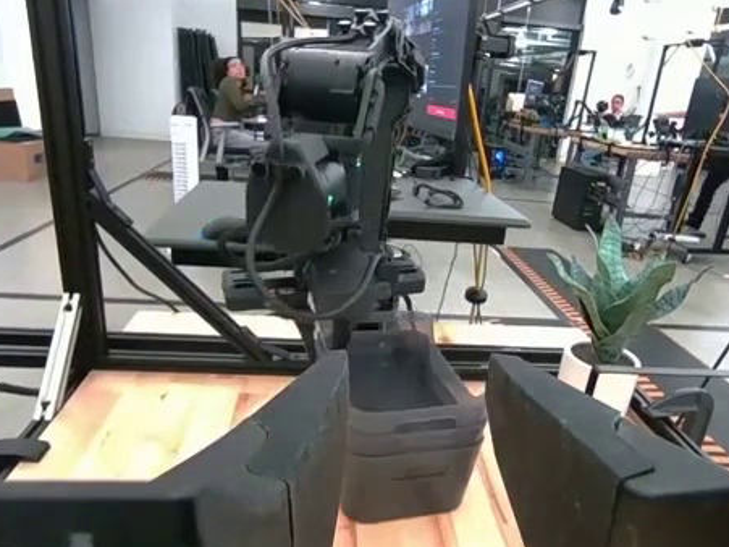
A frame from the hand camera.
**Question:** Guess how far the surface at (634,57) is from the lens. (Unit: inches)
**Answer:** It's roughly 194.8 inches from the lens.

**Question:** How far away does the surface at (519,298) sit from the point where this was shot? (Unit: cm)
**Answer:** Estimated at 326.2 centimetres.

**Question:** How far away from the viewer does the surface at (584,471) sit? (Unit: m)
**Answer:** About 0.067 metres from the camera.

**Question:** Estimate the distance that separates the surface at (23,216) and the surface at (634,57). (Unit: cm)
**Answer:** Best guess: 560.4 centimetres.

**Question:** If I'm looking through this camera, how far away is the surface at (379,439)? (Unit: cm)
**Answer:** Its depth is about 43.8 centimetres.

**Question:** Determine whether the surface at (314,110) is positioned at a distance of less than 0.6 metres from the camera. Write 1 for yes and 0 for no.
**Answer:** 1

